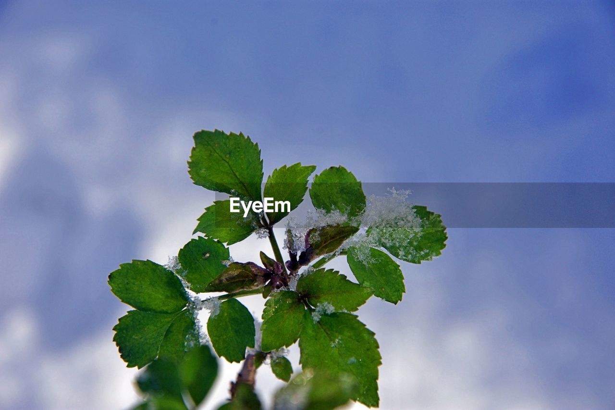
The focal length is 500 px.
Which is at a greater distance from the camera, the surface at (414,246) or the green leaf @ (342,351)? the surface at (414,246)
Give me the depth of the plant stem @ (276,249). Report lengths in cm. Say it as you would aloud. fifteen centimetres
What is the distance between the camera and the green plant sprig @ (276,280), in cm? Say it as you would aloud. fourteen centimetres
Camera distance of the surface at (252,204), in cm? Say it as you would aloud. fifteen centimetres
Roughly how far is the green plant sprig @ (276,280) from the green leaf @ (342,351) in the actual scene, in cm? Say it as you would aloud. three centimetres
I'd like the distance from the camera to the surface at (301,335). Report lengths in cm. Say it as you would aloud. thirteen centimetres
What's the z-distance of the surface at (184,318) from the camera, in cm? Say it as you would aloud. fourteen centimetres
